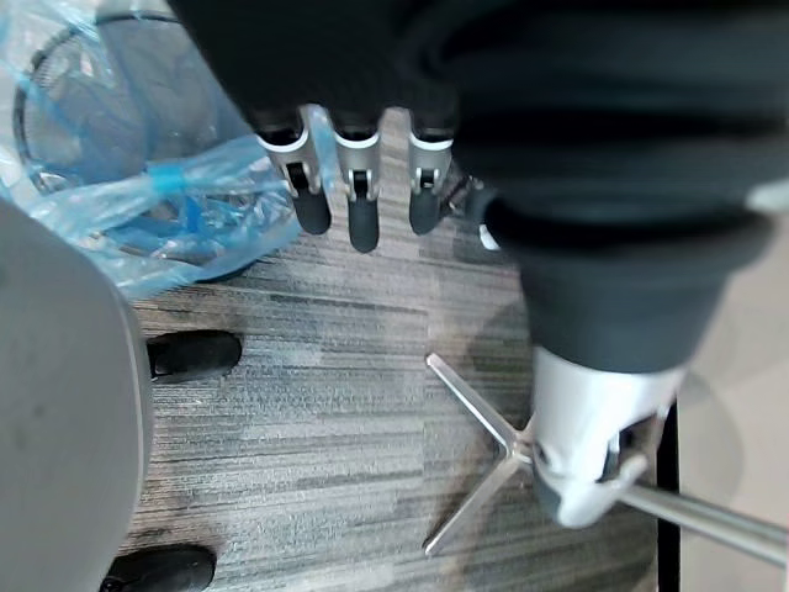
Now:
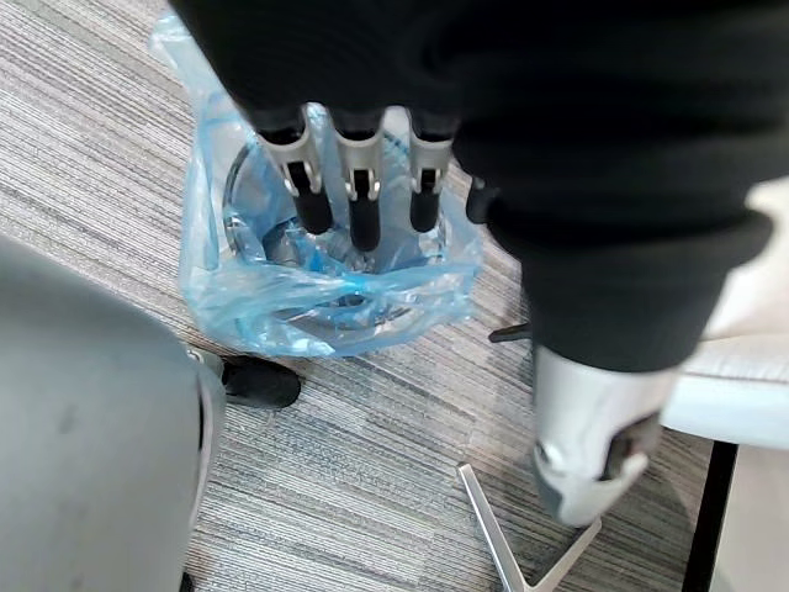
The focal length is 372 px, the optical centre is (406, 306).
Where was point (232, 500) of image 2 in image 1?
[219, 467]
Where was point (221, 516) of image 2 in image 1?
[214, 485]
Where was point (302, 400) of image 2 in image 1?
[248, 355]
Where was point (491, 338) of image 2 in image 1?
[416, 231]
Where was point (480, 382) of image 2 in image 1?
[420, 277]
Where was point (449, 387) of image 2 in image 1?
[392, 292]
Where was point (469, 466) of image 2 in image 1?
[435, 355]
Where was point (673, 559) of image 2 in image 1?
hidden
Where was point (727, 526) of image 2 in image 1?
hidden
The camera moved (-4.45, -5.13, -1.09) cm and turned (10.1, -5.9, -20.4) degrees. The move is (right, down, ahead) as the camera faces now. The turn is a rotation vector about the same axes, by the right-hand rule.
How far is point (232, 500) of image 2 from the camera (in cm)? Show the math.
Same point in image 1: (219, 467)
Lens distortion: small
Corrected for the turn = (219, 467) rotated by (-10.1, 5.9, 20.4) degrees = (196, 465)
Disparity in x = 196 - 232 = -36 px
Pixels from centre = 196 - 406 = -210 px
Depth = (focal length * move right - pixels from centre * move ahead) / disparity = (372 * (-4.45) - (-210) * (-1.09)) / (-36) = (-1655.4 - 228.9) / (-36) = -1884.3 / (-36) = 52.3 cm
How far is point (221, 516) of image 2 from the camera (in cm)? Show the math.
Same point in image 1: (214, 485)
Lens distortion: small
Corrected for the turn = (214, 485) rotated by (-10.1, 5.9, 20.4) degrees = (183, 481)
Disparity in x = 183 - 221 = -38 px
Pixels from centre = 183 - 406 = -223 px
Depth = (focal length * move right - pixels from centre * move ahead) / disparity = (372 * (-4.45) - (-223) * (-1.09)) / (-38) = (-1655.4 - 243.07) / (-38) = -1898.47 / (-38) = 50.0 cm
